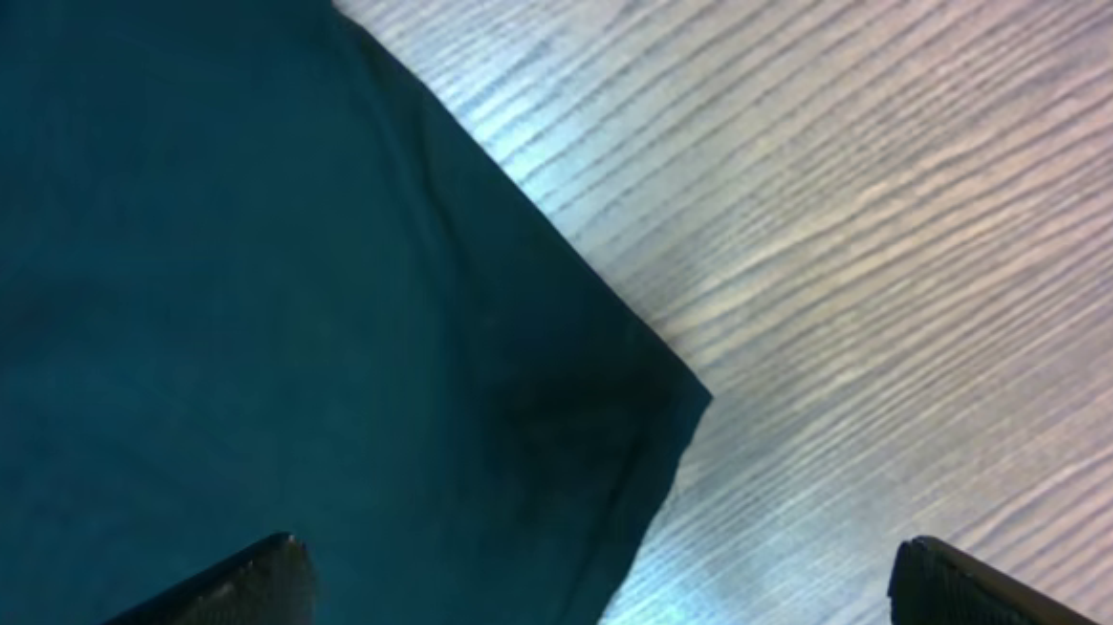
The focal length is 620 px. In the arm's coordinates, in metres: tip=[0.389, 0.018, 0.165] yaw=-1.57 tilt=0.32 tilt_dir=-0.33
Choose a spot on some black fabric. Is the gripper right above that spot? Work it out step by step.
Black fabric: pixel (320, 352)
Spot straight below the gripper: (559, 372)
Error right in the image ~ -0.099 m
Error up in the image ~ 0.009 m
Image right, in the arm's axes = (cos(yaw), sin(yaw)) = (cos(-1.57), sin(-1.57)) = (0.001, -1.000)
Image up, in the arm's axes = (-sin(yaw), cos(yaw)) = (1.000, 0.001)
Move = error right * image right + error up * image up = -0.099 * (0.001, -1.000) + 0.009 * (1.000, 0.001) = (0.009, 0.099) m
Goal = tip + move = (0.389, 0.018) + (0.009, 0.099) = (0.398, 0.117) m
Distance to move = sqrt(0.009**2 + 0.099**2) = 0.099 m
Lined up (within 0.02 m)? 0.099 >= 0.02, so no
